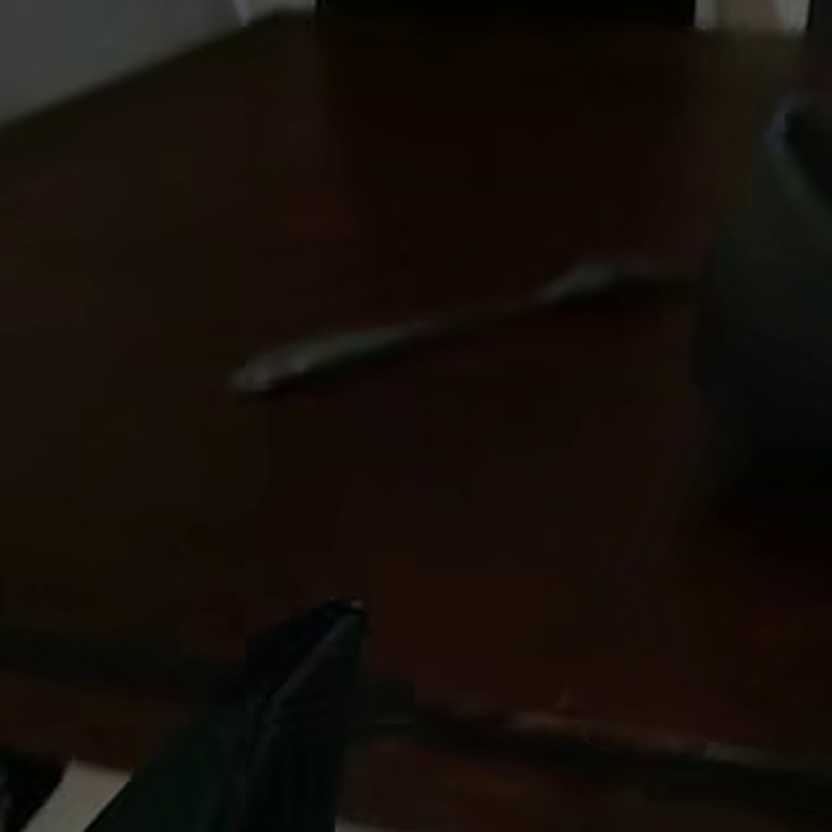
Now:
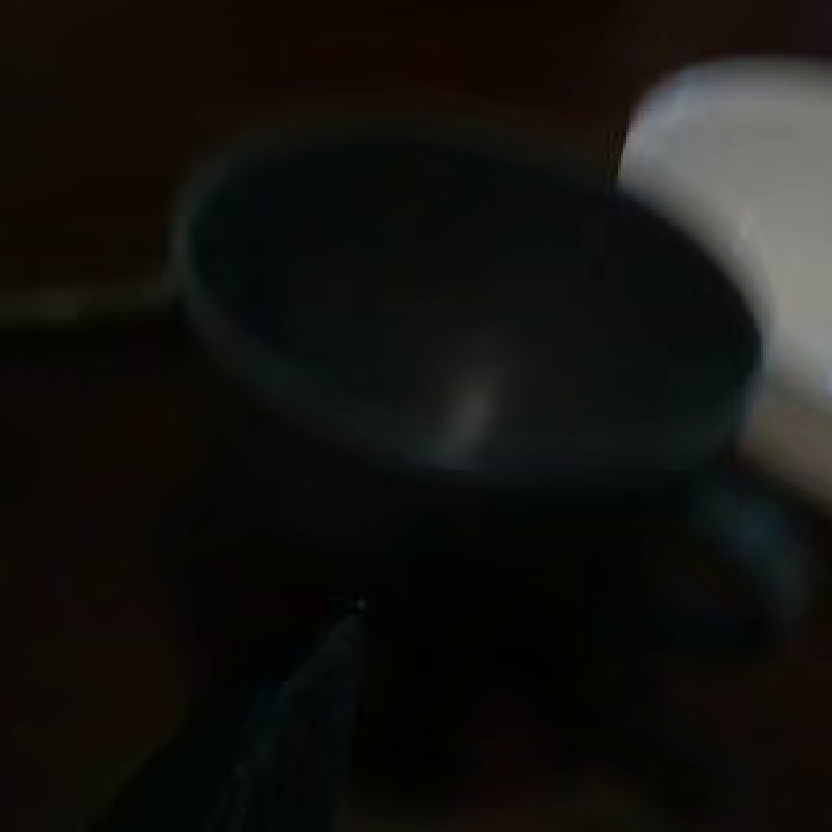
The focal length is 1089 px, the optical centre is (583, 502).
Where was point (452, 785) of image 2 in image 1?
[779, 472]
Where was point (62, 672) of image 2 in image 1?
[543, 455]
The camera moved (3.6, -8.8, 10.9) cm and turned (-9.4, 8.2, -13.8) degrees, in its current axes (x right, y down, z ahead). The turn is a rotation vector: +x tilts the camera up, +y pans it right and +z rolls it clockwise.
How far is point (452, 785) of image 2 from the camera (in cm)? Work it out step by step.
In image 1: (779, 472)
Lens distortion: small
Corrected for the turn = (779, 472) rotated by (9.4, -8.2, 13.8) degrees = (647, 323)
Shift in y = 323 - 785 = -462 px
Pixels from centre = 323 - 502 = -179 px
Depth = (focal length · move down - pixels from centre · move ahead) / shift = (1089 · (-8.8) - (-179) · 10.9) / (-462) = (-9583.2 - (-1951.1)) / (-462) = -7632.1 / (-462) = 16.5 cm
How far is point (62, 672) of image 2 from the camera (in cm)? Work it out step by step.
In image 1: (543, 455)
Lens distortion: small
Corrected for the turn = (543, 455) rotated by (9.4, -8.2, 13.8) degrees = (419, 245)
Shift in y = 245 - 672 = -427 px
Pixels from centre = 245 - 502 = -257 px
Depth = (focal length · move down - pixels from centre · move ahead) / shift = (1089 · (-8.8) - (-257) · 10.9) / (-427) = (-9583.2 - (-2801.3)) / (-427) = -6781.9 / (-427) = 15.9 cm
